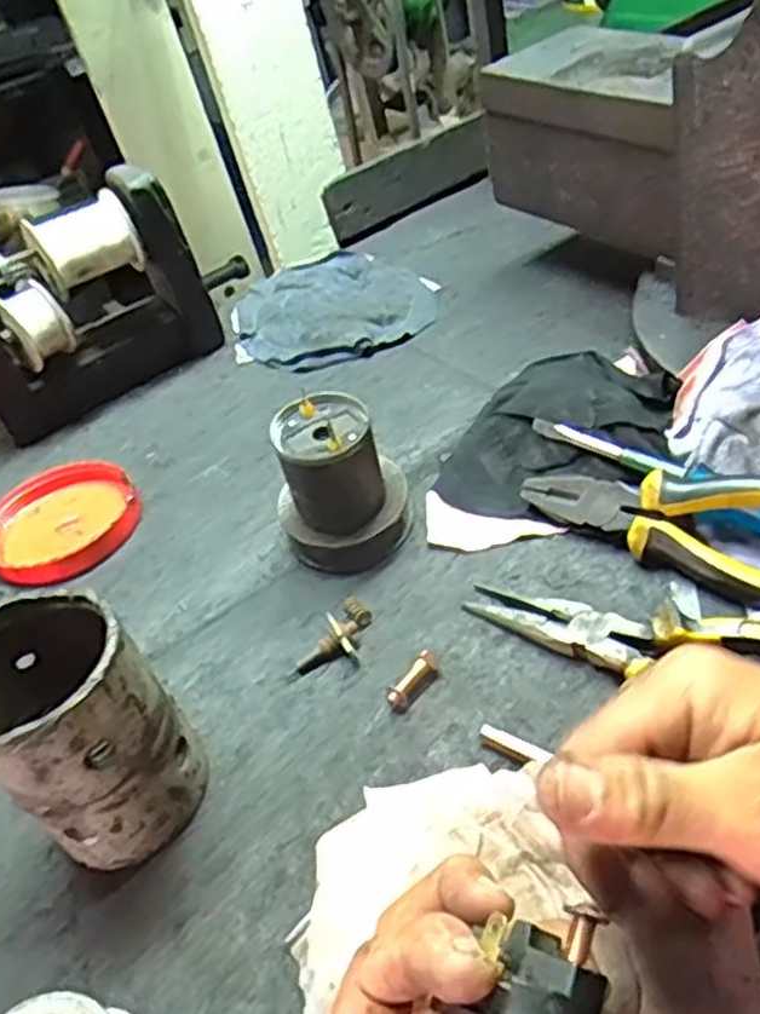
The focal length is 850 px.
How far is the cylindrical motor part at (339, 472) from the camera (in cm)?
45.9
